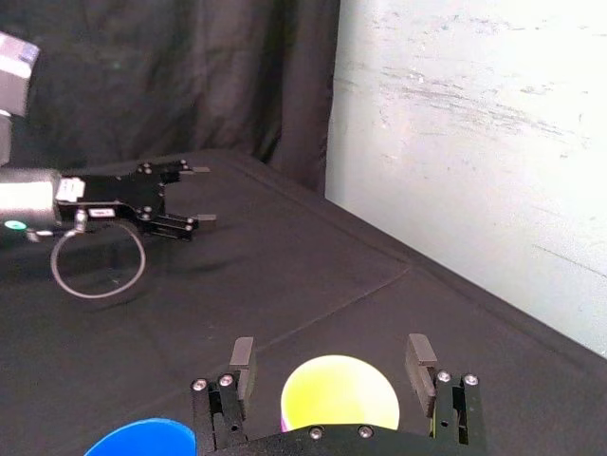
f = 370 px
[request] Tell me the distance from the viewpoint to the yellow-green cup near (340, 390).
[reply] 22.5 cm
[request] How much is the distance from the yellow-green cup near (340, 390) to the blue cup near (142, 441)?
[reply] 11.3 cm
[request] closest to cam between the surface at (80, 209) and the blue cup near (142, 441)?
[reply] The blue cup near (142, 441)
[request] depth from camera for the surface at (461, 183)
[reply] 73.6 cm
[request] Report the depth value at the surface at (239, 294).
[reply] 42.3 cm
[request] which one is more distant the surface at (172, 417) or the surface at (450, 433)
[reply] The surface at (172, 417)
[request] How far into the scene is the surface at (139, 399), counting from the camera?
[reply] 30.2 cm
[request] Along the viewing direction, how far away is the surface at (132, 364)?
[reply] 33.1 cm
